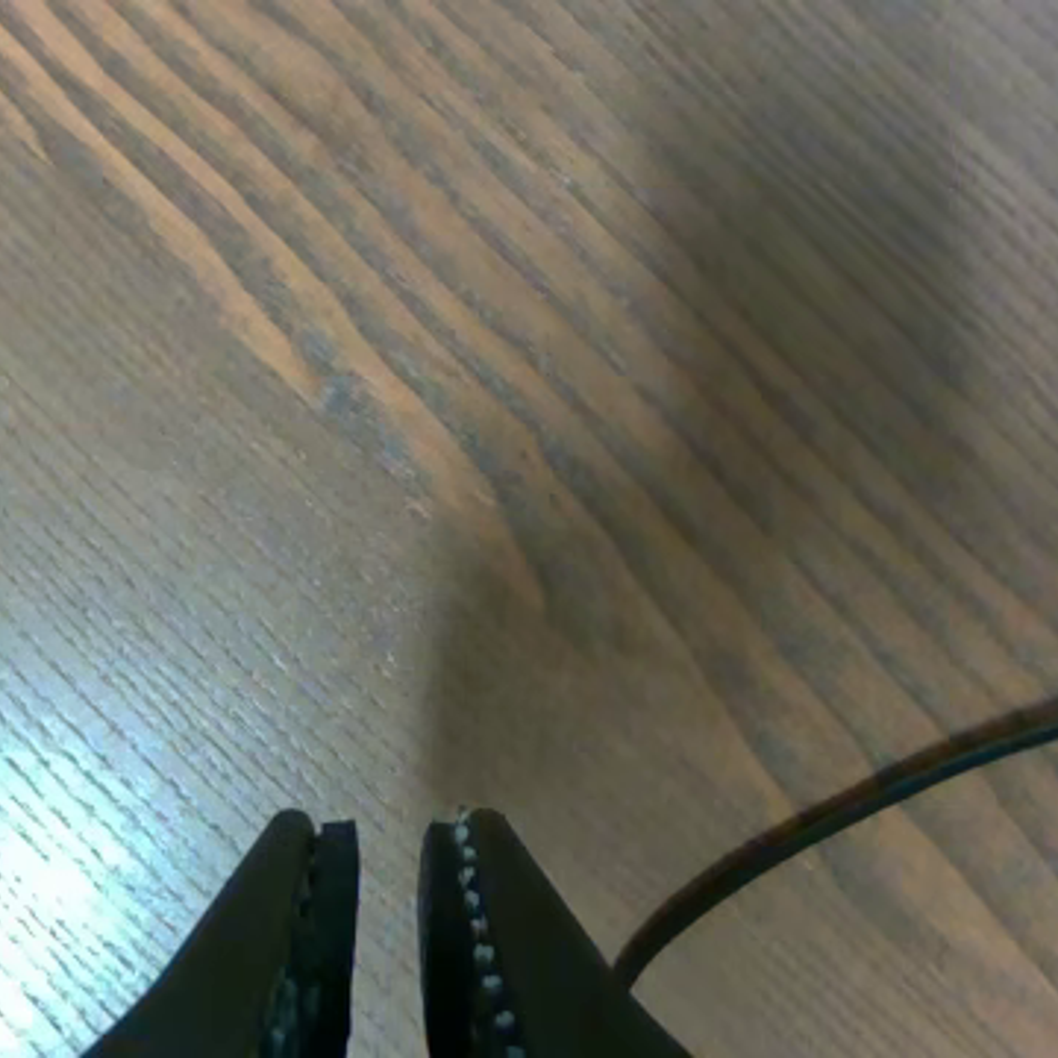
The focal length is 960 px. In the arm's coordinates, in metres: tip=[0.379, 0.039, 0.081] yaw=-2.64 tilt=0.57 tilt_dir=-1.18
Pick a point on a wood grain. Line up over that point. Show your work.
Wood grain: pixel (186, 412)
Where the gripper would land: (353, 753)
Gap right in the image ~ -0.034 m
Gap up in the image ~ 0.067 m
Image right, in the arm's axes = (cos(yaw), sin(yaw)) = (cos(-2.64), sin(-2.64)) = (-0.877, -0.481)
Image up, in the arm's axes = (-sin(yaw), cos(yaw)) = (0.481, -0.877)
Move = gap right * image right + gap up * image up = -0.034 * (-0.877, -0.481) + 0.067 * (0.481, -0.877) = (0.062, -0.042) m
Target = tip + move = (0.379, 0.039) + (0.062, -0.042) = (0.441, -0.003) m
Distance to move = sqrt(0.062**2 + (-0.042)**2) = 0.075 m
Lined up already (within 0.02 m)? 0.075 >= 0.02, so no
